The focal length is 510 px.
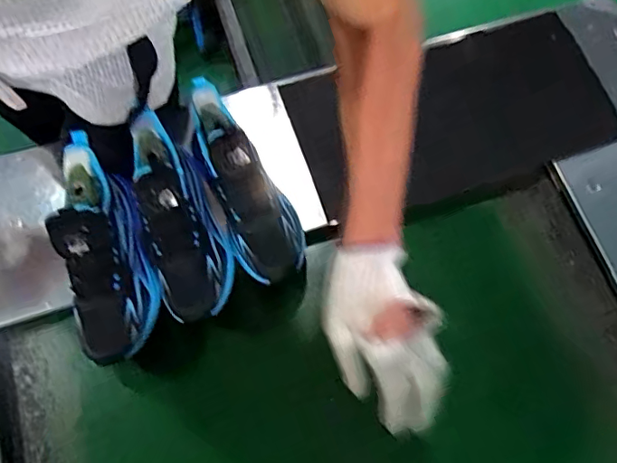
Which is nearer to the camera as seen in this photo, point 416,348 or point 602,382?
point 416,348

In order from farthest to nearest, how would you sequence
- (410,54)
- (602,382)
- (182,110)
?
1. (182,110)
2. (602,382)
3. (410,54)

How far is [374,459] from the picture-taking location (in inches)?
23.86

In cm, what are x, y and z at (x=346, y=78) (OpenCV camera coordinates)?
(3.4, -13.8, 45.9)

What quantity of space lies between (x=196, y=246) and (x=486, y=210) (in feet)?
1.333

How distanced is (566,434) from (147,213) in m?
0.577

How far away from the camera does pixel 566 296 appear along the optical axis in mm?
685

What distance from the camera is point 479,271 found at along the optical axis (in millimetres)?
724

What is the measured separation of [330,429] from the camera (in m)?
0.620

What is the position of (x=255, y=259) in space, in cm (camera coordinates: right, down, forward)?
(-6.3, 3.3, 60.7)

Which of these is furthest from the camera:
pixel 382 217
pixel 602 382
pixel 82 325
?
pixel 602 382

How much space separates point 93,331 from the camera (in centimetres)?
57.3

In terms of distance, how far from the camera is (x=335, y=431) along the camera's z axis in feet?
2.031

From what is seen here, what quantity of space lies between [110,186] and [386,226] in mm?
342

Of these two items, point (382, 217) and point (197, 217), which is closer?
point (382, 217)

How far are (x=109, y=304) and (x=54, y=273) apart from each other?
119mm

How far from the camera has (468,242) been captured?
734 mm

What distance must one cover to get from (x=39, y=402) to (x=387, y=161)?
1.677 ft

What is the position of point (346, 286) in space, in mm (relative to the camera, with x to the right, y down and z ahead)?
(36, 51, 474)

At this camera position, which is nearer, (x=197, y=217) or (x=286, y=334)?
(x=197, y=217)

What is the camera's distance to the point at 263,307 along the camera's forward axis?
691 mm

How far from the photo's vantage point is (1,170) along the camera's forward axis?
0.678 m

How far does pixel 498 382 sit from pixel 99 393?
51.2 centimetres
